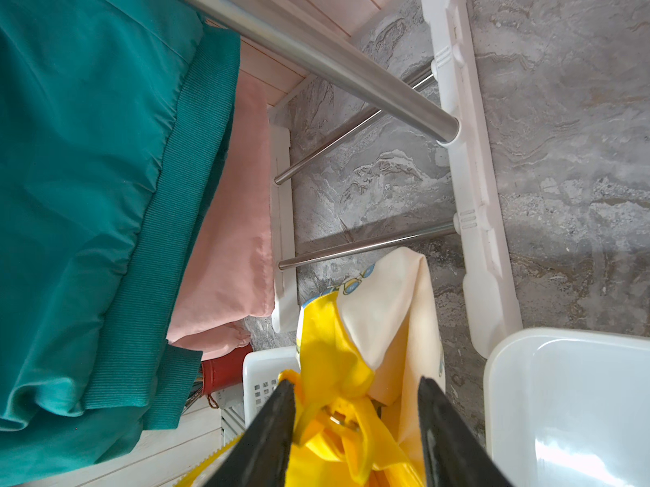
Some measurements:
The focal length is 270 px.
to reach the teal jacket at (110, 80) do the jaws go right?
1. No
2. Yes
1.
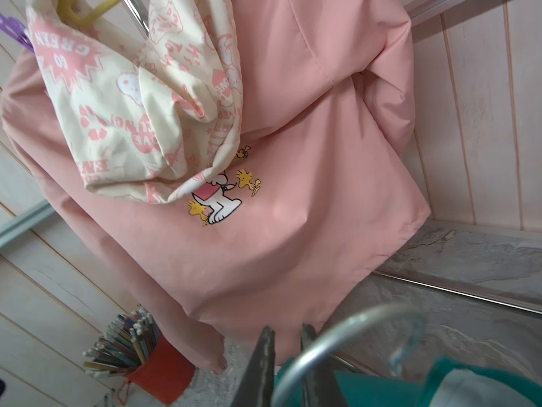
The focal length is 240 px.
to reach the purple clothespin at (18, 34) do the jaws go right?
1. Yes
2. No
2.
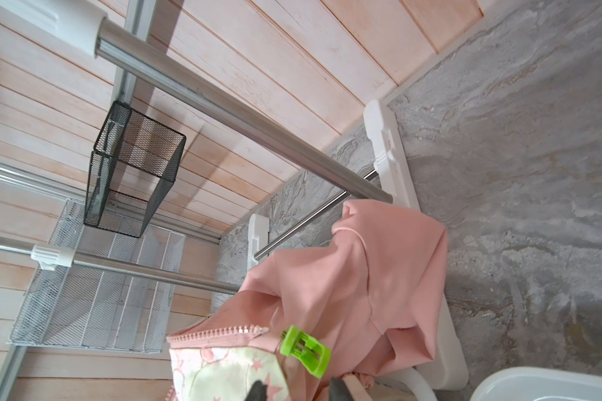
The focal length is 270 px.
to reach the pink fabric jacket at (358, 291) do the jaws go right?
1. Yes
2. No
1.
